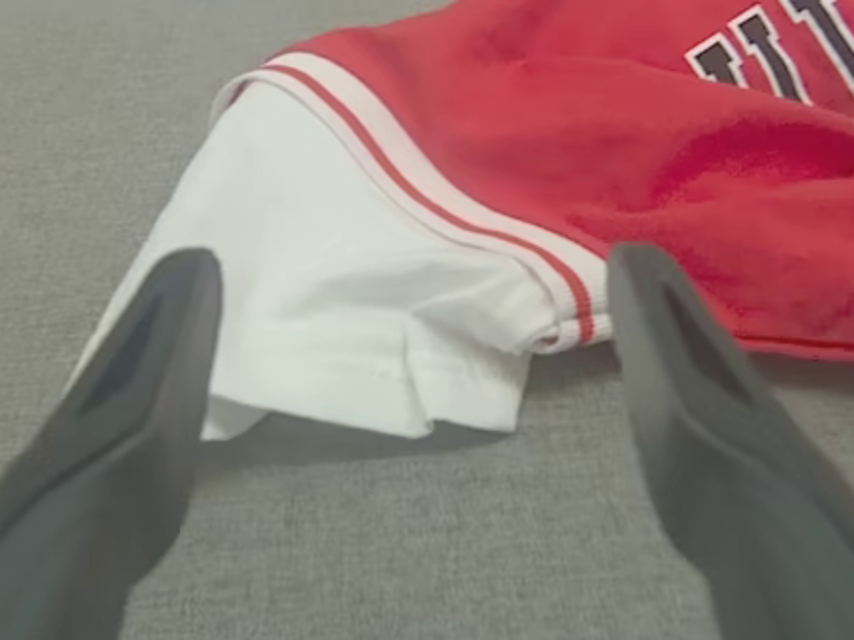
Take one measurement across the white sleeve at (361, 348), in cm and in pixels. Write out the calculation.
True span ≈ 8.2 cm
Opposite edges: (167, 206), (467, 426)
Span in pixels = sqrt((467 - 167)^2 + (426 - 206)^2) = 372 px
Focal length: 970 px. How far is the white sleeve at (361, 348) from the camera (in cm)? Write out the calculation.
Depth = focal length * true span / span in pixels = 970 * 8.2 / 372 = 21.4 cm
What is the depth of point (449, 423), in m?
0.206
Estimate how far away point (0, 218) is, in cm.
26.8
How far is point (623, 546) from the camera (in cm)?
18.5
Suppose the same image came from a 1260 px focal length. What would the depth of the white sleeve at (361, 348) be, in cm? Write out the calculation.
Depth = focal length * true span / span in pixels = 1260 * 8.2 / 372 = 27.8 cm
